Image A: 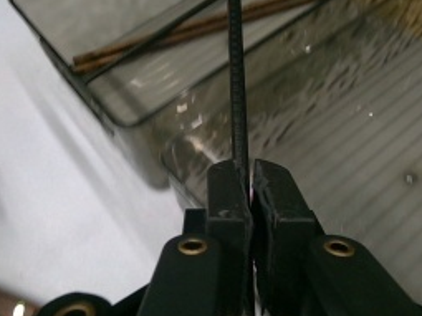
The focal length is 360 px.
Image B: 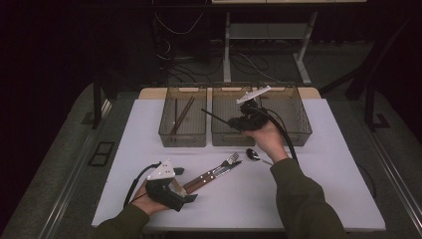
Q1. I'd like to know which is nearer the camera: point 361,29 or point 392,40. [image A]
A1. Point 361,29.

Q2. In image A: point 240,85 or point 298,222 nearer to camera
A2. Point 298,222.

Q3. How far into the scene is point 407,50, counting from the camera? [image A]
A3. 11.3 inches.

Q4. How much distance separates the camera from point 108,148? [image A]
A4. 10.4 inches.

